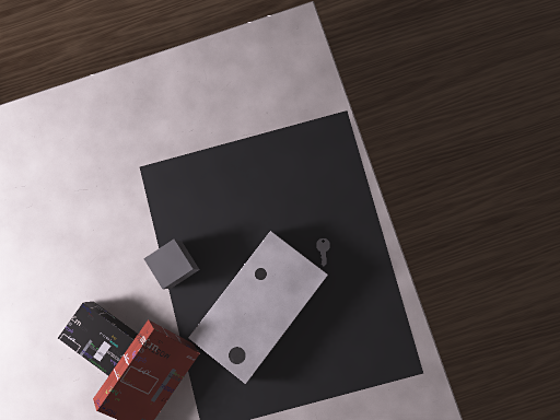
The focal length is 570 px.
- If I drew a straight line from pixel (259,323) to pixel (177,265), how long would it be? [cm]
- approx. 12.9 cm
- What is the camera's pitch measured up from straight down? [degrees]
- approx. 7 deg
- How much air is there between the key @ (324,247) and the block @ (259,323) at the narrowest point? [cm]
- approx. 0.6 cm
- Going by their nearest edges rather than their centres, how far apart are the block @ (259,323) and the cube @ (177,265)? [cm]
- approx. 4.8 cm
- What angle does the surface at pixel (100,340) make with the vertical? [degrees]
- approx. 90 deg
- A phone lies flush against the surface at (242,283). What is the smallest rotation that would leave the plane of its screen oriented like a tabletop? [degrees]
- approx. 0 deg
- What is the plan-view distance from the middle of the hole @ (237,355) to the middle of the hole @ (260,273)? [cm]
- approx. 10.8 cm
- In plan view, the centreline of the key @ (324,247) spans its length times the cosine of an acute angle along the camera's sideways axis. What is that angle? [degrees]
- approx. 82 deg
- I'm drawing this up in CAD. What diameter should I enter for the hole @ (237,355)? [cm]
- approx. 2.2 cm
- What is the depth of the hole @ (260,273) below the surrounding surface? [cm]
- approx. 1.8 cm
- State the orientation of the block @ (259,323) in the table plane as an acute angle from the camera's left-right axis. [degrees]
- approx. 53 deg
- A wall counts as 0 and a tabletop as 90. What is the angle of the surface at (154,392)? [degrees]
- approx. 56 deg
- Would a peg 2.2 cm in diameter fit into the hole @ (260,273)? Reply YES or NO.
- NO
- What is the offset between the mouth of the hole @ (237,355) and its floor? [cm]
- approx. 2.3 cm
